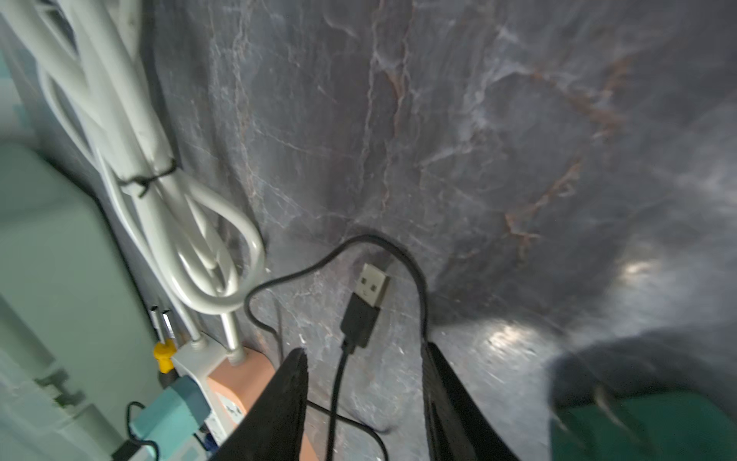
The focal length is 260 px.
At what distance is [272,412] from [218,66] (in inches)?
4.74

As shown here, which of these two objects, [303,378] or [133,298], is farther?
[133,298]

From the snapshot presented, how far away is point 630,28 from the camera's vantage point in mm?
49

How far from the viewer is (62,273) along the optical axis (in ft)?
0.883

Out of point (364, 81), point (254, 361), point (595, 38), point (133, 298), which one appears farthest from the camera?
point (133, 298)

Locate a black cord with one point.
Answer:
(337,383)

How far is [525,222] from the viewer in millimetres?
71

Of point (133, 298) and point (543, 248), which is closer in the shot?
point (543, 248)

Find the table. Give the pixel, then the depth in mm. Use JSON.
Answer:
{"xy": [518, 119], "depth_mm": 63}

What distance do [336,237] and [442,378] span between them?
63 millimetres

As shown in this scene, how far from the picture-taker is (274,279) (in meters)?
0.152

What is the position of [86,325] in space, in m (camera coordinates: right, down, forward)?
(-0.321, 0.111, 0.299)

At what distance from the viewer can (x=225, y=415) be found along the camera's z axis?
0.229 m

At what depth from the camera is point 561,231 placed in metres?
0.068

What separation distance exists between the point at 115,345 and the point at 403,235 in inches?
17.44

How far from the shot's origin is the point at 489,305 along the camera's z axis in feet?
0.284

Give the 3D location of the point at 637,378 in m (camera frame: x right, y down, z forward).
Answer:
(0.077, 0.041, 0.072)

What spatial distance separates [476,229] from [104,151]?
0.432 feet

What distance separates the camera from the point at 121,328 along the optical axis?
1.111ft
